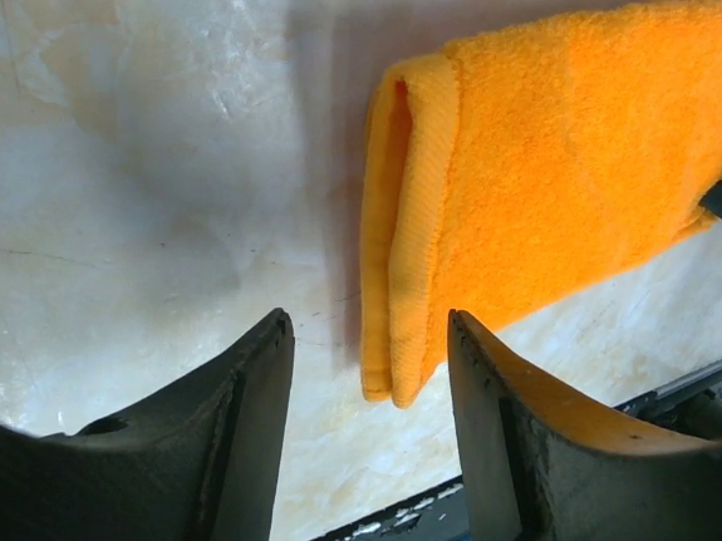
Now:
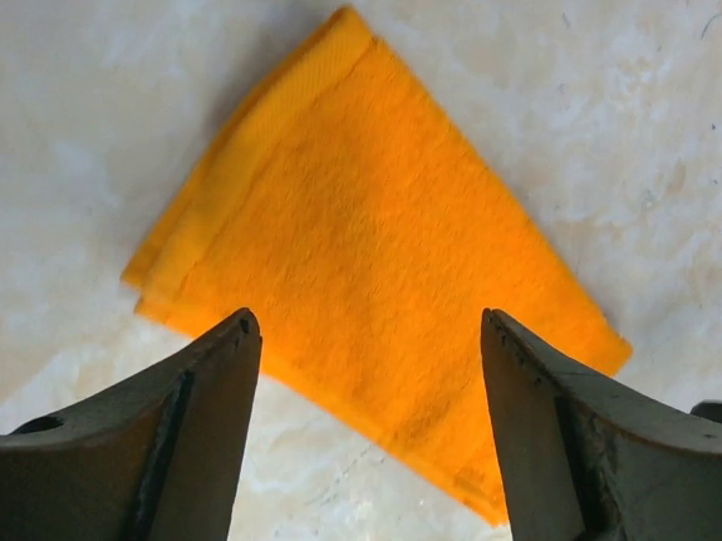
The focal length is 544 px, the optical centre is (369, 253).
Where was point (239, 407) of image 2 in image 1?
on the gripper
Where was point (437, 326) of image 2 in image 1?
[593, 70]
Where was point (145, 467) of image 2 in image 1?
on the gripper
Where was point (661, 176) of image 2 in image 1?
out of view
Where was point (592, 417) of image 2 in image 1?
on the gripper
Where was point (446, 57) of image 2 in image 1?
out of view
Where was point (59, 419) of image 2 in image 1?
on the gripper
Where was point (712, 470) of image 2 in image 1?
on the gripper
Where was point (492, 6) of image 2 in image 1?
out of view
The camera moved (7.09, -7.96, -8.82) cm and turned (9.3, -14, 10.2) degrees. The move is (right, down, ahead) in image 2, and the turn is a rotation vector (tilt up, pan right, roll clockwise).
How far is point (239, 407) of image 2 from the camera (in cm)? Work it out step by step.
In image 1: it moves with the camera, so can't triangulate
Depth ≈ 12.6 cm
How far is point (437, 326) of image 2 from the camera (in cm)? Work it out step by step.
In image 1: (593, 70)
Lens distortion: small
With the camera's turn undone = (593, 70) rotated by (-9.3, 14, -10.2) degrees = (719, 95)
Disparity in x = 719 − 437 = 282 px
Pixels from centre = 719 − 369 = 350 px
Depth = (focal length × move right − pixels from centre × move ahead) / disparity = (544 × 7.09 − 350 × (-8.82)) / 282 = (3856.96 − (-3087)) / 282 = 6943.96 / 282 = 24.6 cm
